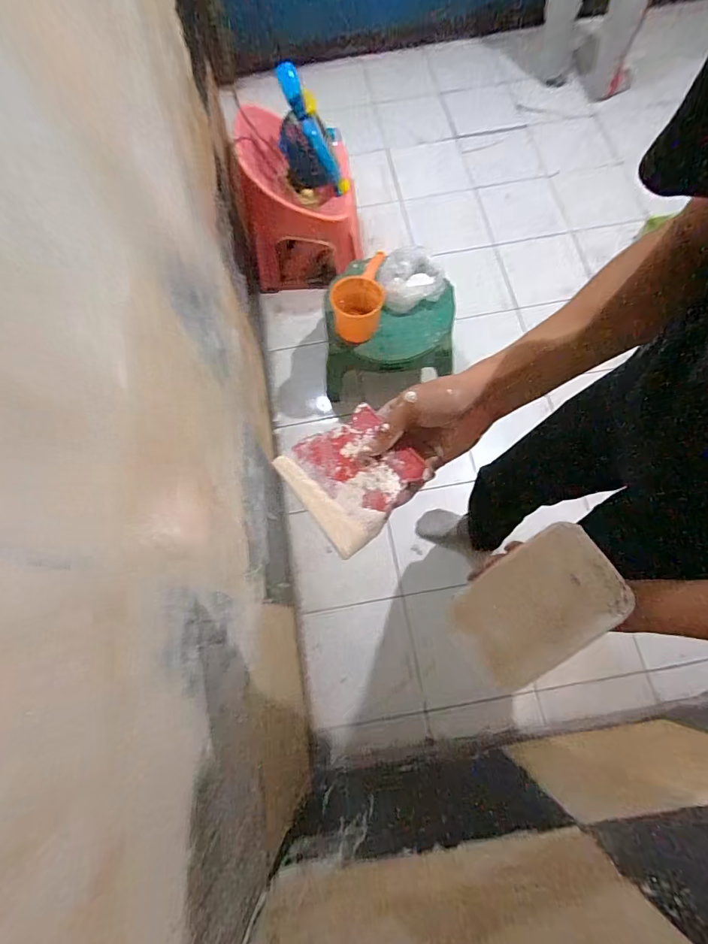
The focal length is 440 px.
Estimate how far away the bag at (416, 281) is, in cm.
125.1
